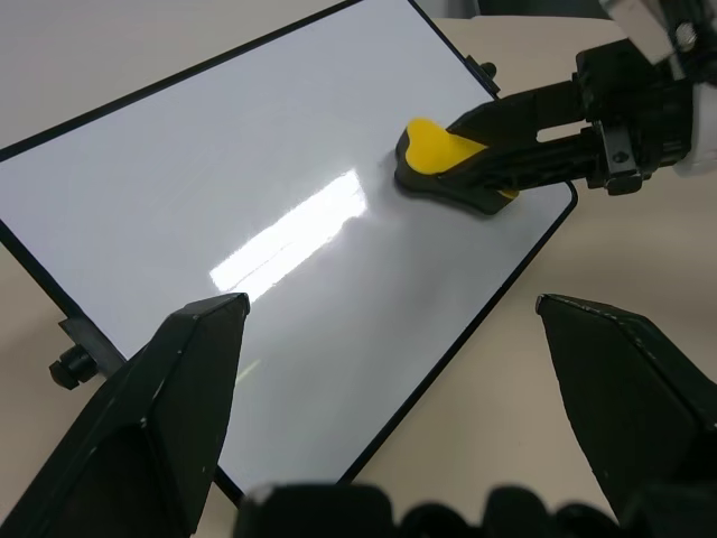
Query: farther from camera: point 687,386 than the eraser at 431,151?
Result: nope
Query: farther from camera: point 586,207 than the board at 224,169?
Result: yep
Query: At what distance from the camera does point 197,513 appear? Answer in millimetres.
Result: 74 millimetres
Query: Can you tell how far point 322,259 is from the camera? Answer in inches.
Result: 8.5 inches
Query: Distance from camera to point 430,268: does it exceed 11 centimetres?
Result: yep
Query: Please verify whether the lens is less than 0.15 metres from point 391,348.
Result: nope
